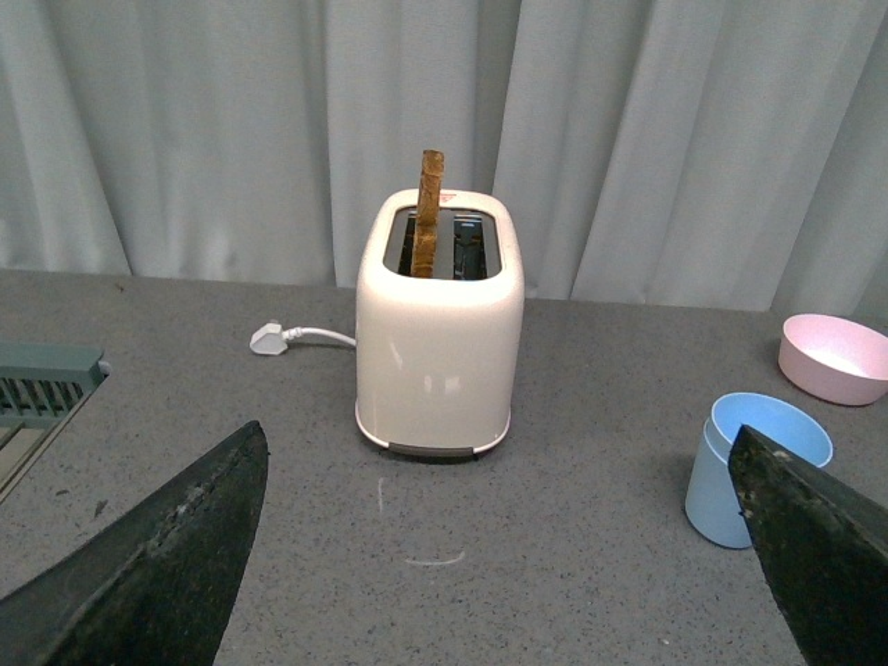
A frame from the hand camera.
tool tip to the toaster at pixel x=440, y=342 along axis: 267 millimeters
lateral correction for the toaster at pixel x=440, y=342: left
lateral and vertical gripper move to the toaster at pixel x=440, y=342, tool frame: 12 millimeters to the left / 134 millimeters down
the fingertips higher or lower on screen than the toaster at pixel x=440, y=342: lower
